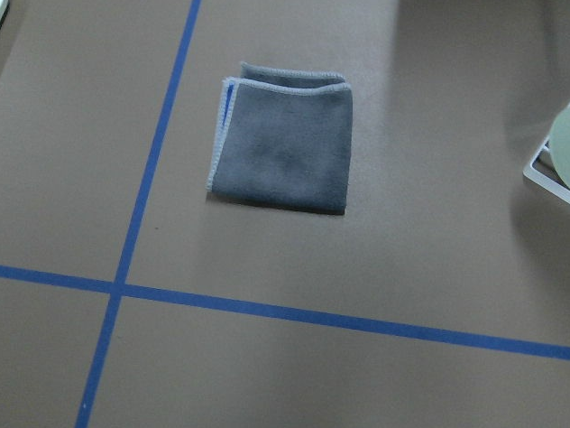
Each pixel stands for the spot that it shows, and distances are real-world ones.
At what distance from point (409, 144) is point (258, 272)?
181 millimetres

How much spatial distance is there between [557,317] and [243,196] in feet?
0.90

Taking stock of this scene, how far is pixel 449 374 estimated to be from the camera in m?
0.32

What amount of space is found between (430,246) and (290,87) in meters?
0.20

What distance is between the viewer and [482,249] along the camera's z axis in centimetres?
35.2

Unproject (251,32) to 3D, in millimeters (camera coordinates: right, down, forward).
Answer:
(-35, -188, 432)

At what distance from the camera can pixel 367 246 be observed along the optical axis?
1.173 ft

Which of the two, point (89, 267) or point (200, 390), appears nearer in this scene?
point (200, 390)

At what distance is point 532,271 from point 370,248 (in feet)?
0.44

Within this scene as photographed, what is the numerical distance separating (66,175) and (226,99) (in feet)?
0.55

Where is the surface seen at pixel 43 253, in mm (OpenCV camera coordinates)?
(-213, 35, 369)

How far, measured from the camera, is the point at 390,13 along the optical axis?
0.43 m

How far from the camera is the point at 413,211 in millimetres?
365

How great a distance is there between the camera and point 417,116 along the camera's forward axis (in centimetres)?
39.4

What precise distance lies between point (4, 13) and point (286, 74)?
32.8cm

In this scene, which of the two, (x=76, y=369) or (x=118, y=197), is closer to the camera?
(x=76, y=369)

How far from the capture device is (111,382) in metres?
0.33

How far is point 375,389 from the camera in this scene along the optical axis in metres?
0.32

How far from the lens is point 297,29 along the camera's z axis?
1.413 ft

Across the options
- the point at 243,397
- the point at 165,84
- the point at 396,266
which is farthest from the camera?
the point at 165,84

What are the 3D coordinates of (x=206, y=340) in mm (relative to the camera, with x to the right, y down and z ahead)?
(-63, 103, 340)

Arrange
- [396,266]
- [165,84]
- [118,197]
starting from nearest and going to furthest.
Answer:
1. [396,266]
2. [118,197]
3. [165,84]

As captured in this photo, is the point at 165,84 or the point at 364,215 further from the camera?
the point at 165,84
